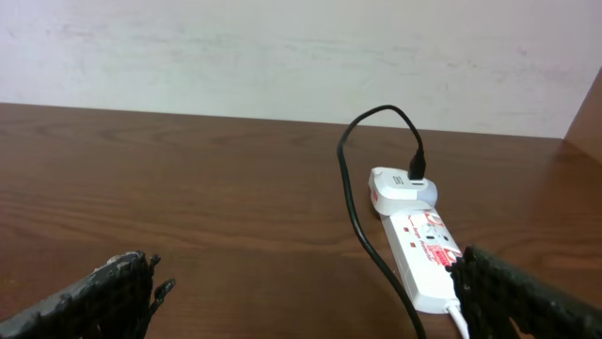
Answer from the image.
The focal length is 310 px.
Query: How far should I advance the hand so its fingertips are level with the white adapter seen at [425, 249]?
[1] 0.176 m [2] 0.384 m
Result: [1] 0.176 m
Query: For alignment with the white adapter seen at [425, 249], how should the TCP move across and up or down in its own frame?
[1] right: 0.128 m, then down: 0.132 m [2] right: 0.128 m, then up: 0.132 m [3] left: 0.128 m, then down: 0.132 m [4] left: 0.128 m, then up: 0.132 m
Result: [1] right: 0.128 m, then down: 0.132 m
